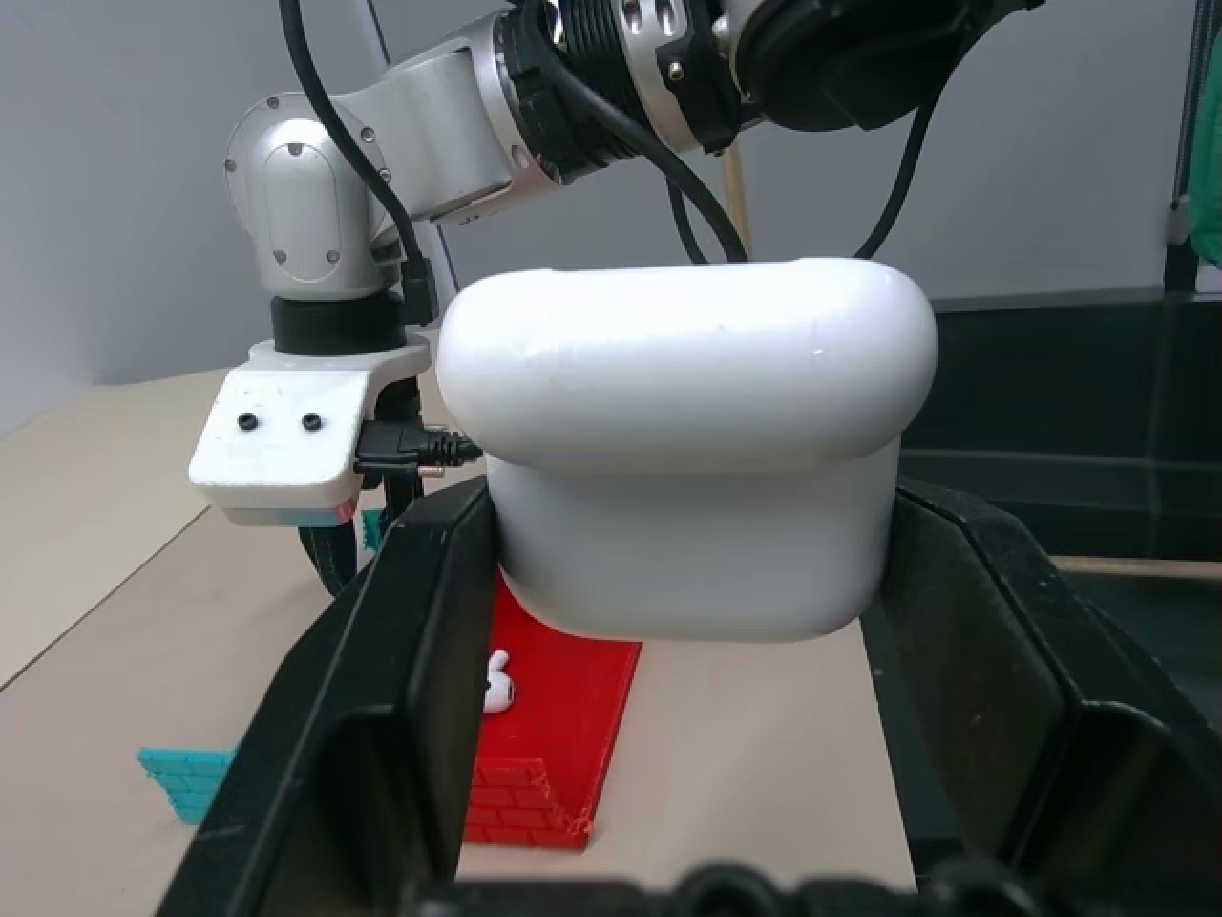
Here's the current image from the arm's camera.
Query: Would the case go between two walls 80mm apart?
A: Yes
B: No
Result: A
